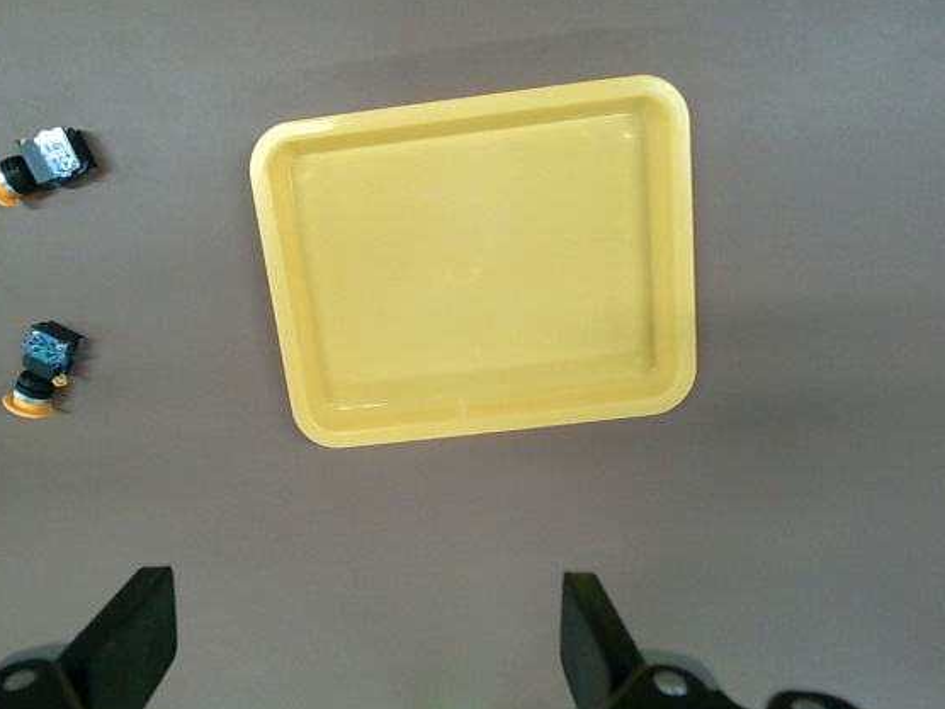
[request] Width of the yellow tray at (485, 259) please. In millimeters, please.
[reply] Around 333 millimeters
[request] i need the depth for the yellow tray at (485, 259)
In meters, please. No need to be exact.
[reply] Around 0.54 meters
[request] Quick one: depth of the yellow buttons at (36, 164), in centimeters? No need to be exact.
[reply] Around 51 centimeters
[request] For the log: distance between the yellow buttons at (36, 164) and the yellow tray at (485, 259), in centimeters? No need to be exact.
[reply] Around 36 centimeters
